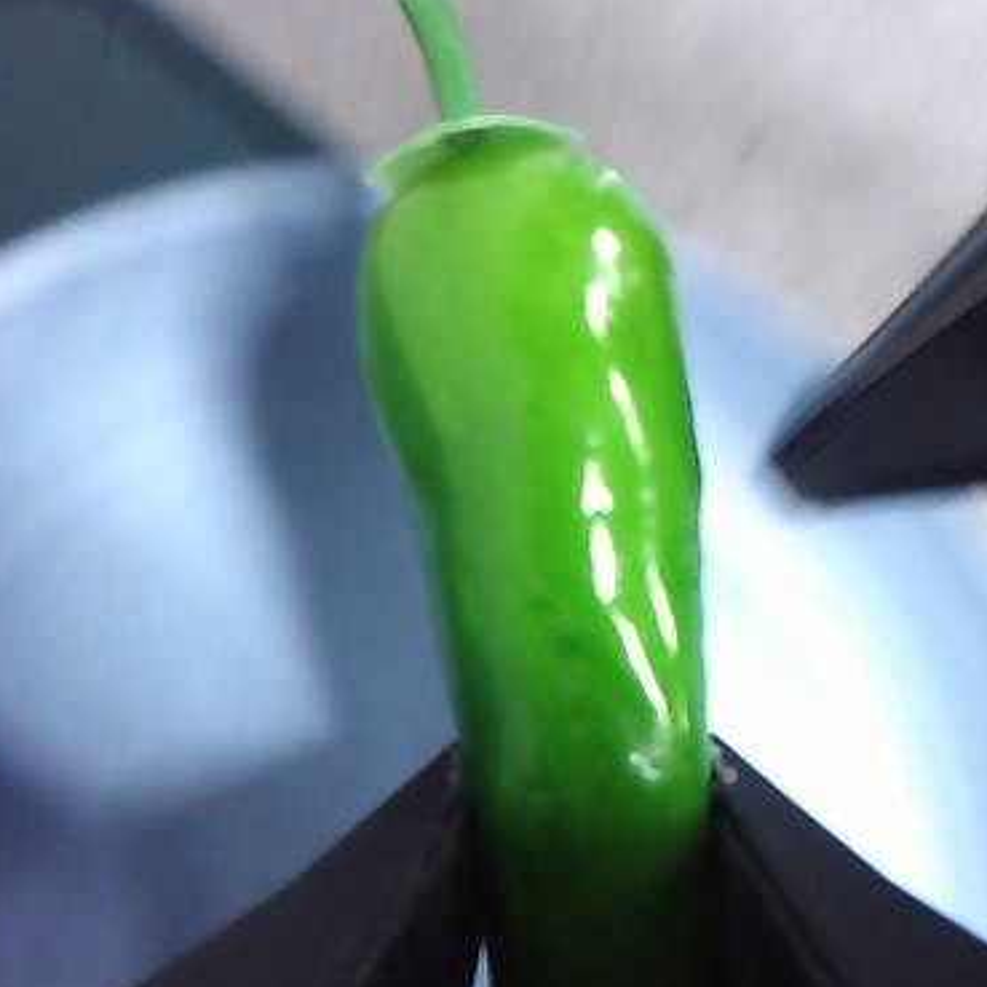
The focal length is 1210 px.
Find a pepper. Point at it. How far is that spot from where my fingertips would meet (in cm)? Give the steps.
Where the fingertips would meet: pixel (599, 823), depth ≈ 12.3 cm
Pepper: pixel (552, 587), depth ≈ 10.7 cm
Ahead = object depth - fingertip depth = 10.7 - 12.3 = -1.6 cm
Right of the fingertips ≈ -0.4 cm
Down from the fingertips ≈ -2.5 cm
Total distance = √(ahead² + right² + down²) = √((-1.6)² + (-0.4)² + (-2.5)²) = 3.0 cm
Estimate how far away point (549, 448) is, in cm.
10.8
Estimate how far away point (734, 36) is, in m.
0.491
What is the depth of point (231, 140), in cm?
36.7
